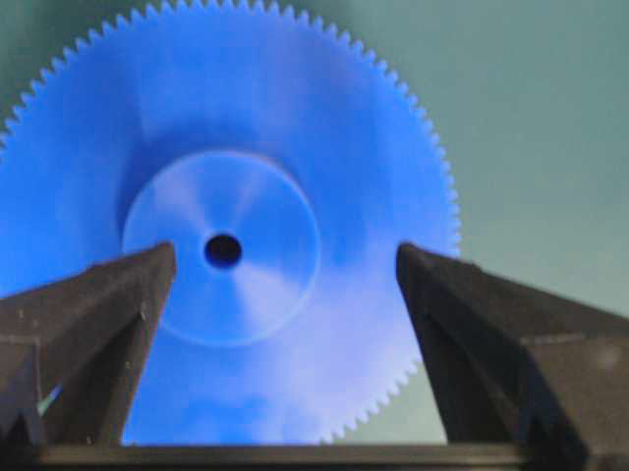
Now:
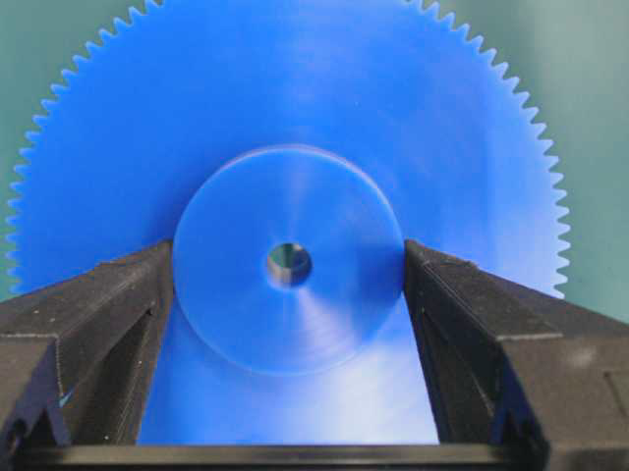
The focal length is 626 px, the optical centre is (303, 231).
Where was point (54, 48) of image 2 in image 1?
out of view
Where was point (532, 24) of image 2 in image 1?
out of view
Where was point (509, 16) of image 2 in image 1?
out of view
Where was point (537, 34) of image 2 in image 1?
out of view
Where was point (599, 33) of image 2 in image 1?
out of view
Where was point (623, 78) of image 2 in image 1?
out of view
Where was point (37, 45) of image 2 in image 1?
out of view
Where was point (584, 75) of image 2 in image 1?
out of view
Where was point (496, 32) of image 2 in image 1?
out of view
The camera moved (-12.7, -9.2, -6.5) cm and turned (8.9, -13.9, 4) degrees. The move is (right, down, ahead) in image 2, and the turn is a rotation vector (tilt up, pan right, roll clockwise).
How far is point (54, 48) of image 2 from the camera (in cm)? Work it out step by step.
In image 1: out of view, so can't triangulate
Depth by eye ≈ 32.7 cm
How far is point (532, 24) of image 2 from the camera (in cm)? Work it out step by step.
In image 1: out of view, so can't triangulate
Depth by eye ≈ 28.5 cm
